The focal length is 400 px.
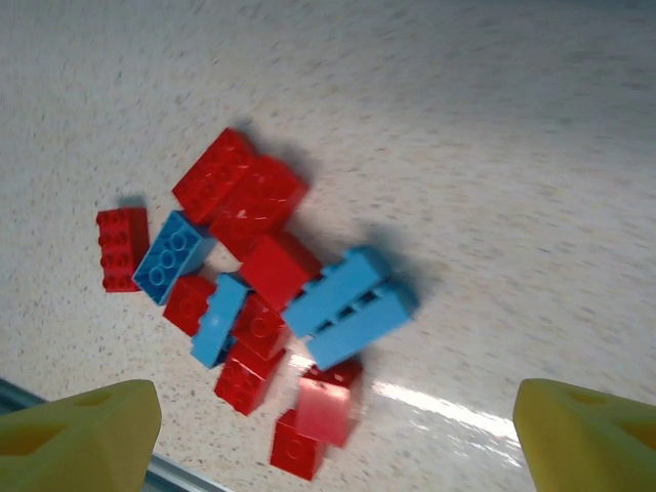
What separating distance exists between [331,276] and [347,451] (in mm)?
125

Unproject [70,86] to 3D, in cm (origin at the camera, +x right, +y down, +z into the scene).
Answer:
(-21.9, -13.8, 33.5)

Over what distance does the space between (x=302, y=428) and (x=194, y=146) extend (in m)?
0.21

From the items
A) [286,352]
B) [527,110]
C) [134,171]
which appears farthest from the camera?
[134,171]

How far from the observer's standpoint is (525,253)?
219mm

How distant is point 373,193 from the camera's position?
24.7 centimetres

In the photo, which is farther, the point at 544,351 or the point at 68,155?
the point at 68,155

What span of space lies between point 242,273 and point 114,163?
16.5 cm

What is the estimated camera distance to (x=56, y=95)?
341mm

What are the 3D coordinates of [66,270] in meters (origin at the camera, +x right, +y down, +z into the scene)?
(-0.232, 0.018, 0.350)

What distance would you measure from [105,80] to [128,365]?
0.765 feet

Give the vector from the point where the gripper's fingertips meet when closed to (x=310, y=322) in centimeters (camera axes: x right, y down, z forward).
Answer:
(-1.3, 0.7, 14.1)

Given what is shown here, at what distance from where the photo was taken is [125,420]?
0.260 feet

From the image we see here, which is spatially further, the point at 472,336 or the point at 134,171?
the point at 134,171

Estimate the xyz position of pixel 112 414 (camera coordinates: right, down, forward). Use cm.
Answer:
(-4.1, 3.1, 7.5)

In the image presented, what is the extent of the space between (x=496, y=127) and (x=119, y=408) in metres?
0.22

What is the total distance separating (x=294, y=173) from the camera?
10.43 inches

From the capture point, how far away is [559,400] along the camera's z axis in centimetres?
7.6

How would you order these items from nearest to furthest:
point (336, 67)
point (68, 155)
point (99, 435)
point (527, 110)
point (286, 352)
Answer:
point (99, 435) < point (527, 110) < point (336, 67) < point (286, 352) < point (68, 155)

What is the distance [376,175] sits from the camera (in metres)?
0.25

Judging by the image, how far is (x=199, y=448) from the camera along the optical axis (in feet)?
1.01

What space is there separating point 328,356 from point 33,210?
1.032 feet

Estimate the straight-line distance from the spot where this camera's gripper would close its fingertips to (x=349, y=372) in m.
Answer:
0.15

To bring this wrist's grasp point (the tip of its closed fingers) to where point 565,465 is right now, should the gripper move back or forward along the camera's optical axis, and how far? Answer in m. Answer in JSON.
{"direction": "back", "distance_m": 0.019}

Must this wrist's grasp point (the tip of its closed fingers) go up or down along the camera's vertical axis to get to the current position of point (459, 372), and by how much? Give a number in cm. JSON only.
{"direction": "down", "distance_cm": 3.8}

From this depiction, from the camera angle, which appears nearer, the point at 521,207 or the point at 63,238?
the point at 521,207

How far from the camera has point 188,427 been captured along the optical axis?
31.2cm
